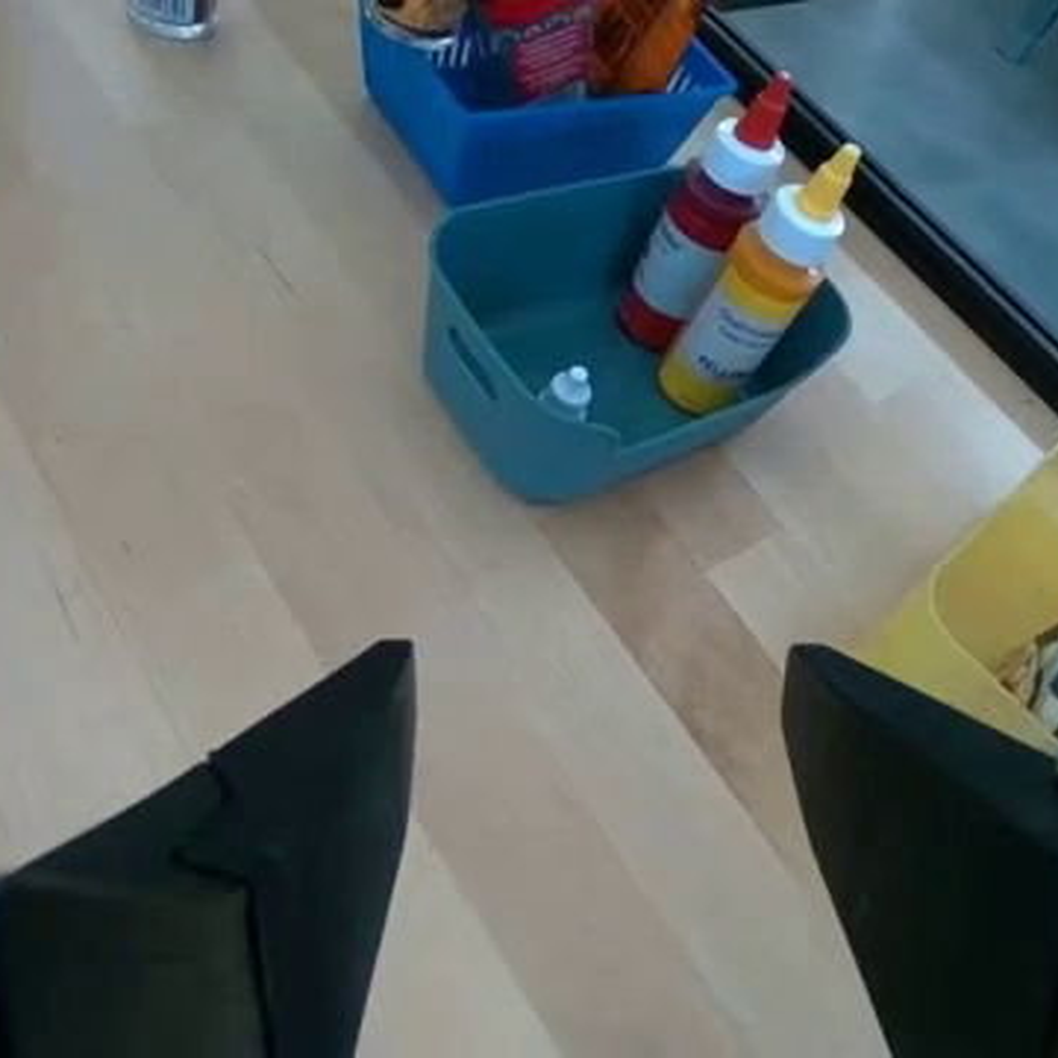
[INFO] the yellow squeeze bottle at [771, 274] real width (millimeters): 32
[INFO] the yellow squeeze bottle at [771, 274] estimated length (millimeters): 118
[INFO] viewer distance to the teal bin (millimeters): 371
